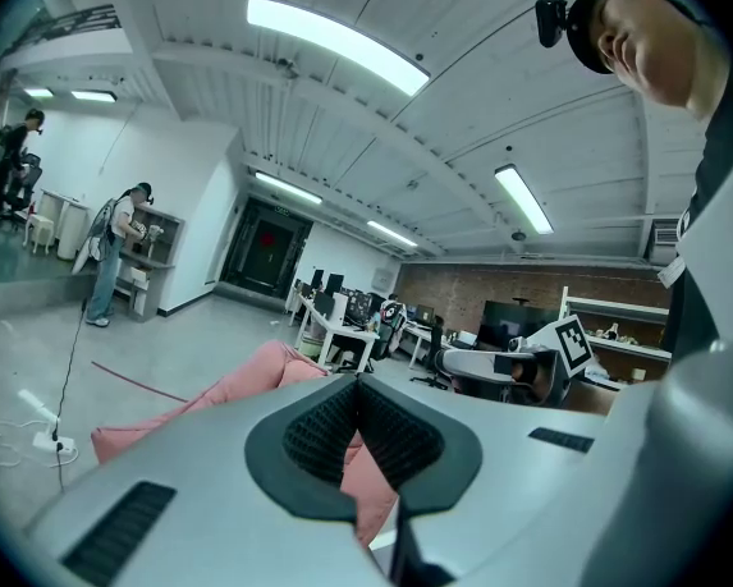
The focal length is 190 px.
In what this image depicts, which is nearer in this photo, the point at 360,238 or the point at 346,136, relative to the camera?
the point at 346,136

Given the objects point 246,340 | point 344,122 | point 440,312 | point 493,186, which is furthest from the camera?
point 440,312

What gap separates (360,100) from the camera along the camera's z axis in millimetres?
1444

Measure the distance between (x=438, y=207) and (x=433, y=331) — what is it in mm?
2225

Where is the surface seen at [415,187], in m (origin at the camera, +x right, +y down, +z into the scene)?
(0.805, -1.711, 2.836)

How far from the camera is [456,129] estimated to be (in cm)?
149.7

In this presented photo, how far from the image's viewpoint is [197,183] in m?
1.974

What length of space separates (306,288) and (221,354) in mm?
2064

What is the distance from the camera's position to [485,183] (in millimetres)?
2138

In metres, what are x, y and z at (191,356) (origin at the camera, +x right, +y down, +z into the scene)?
(-1.958, 0.750, 1.677)

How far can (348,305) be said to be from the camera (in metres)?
2.226

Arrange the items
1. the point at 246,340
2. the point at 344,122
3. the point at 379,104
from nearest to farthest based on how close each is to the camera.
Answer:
the point at 379,104, the point at 344,122, the point at 246,340

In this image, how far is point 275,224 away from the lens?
17.012 ft

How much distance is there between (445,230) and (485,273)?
1308 mm

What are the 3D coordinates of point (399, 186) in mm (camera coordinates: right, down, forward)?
(572, -1789, 2938)

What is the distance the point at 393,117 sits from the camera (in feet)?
5.172

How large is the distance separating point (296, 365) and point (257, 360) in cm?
15.7

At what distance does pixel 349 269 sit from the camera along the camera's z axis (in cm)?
544.9

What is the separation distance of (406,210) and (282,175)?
8.646ft

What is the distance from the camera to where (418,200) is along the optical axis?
319.9 cm

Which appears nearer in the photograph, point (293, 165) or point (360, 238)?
point (293, 165)

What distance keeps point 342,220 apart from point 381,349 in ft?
11.947

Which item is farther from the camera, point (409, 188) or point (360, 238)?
point (360, 238)
